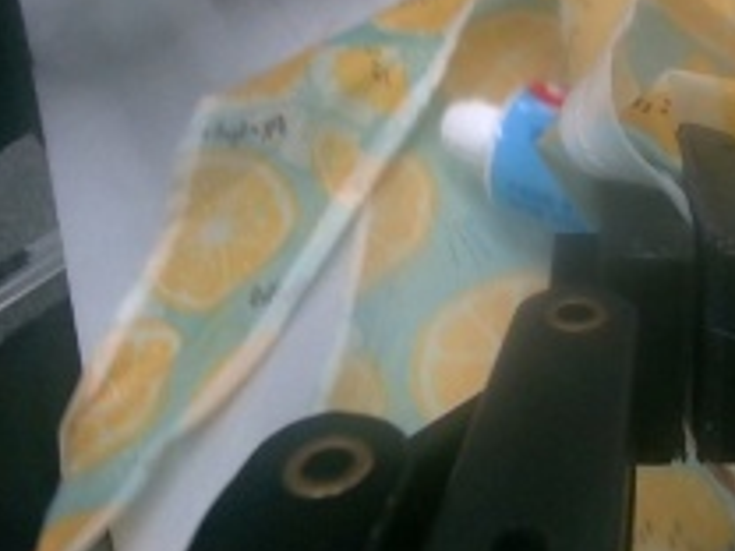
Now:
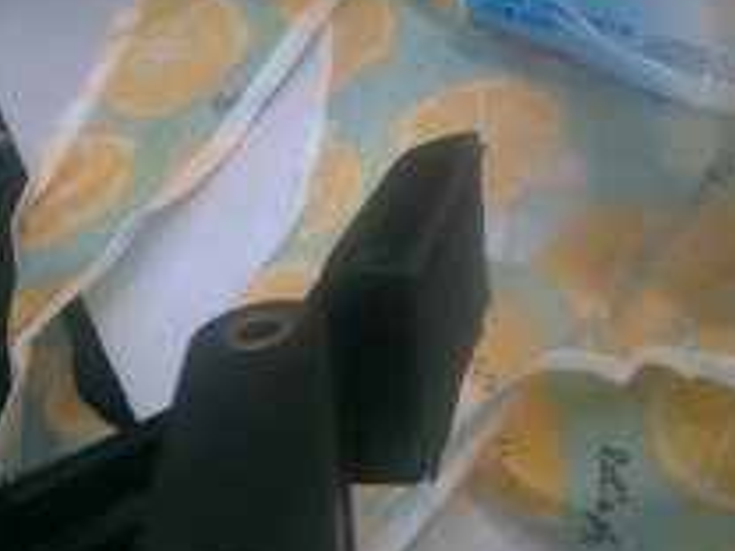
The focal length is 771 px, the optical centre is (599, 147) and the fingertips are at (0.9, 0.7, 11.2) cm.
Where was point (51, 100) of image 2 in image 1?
[114, 283]
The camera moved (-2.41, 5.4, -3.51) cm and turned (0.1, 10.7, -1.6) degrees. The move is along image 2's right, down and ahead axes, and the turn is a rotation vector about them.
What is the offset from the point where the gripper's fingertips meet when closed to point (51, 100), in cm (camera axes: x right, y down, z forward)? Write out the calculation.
In image 1: (114, 283)
Lens distortion: small
Without the rotation = (114, 283) rotated by (-0.1, -10.7, 1.6) degrees = (-121, 288)
Shift in y = 288 − 100 = 188 px
Pixels from centre = 288 − 147 = 141 px
Depth = (focal length × move down − pixels from centre × move ahead) / shift = (771 × 5.4 − 141 × (-3.51)) / 188 = (4163.4 − (-494.91)) / 188 = 4658.31 / 188 = 24.8 cm
Right of the camera ≈ -17.8 cm
Down from the camera ≈ -1.5 cm
Offset = (right, down, depth) − fingertips = (-17.8, -1.5, 24.8) − (0.9, 0.7, 11.2) = (-18.7, -2.2, 13.6) cm
Between the fingers? no
